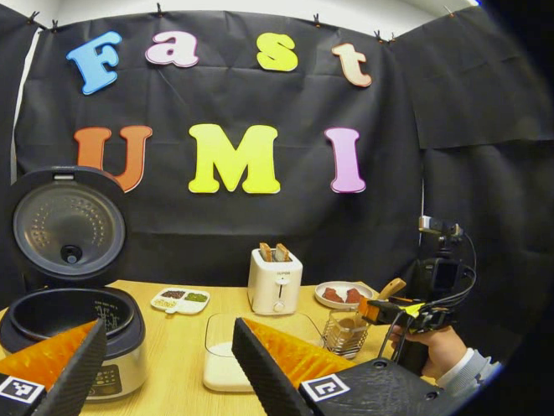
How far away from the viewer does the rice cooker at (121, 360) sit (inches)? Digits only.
9.2

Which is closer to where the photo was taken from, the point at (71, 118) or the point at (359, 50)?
point at (71, 118)

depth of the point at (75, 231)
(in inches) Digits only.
13.8

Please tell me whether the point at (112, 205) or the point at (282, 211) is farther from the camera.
point at (282, 211)

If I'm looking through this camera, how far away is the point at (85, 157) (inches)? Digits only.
30.9

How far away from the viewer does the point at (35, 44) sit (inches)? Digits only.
24.8

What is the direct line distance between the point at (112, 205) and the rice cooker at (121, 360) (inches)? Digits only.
10.6

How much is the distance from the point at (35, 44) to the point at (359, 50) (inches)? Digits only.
61.6

